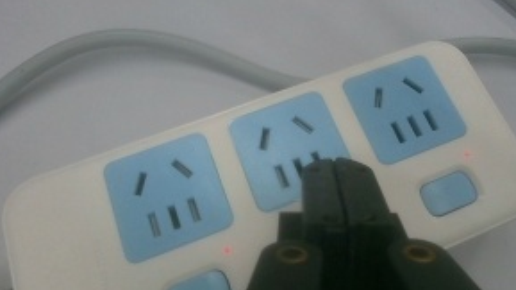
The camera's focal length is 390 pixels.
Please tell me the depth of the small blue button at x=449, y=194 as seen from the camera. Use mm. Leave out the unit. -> 127
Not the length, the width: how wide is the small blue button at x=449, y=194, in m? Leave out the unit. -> 0.012
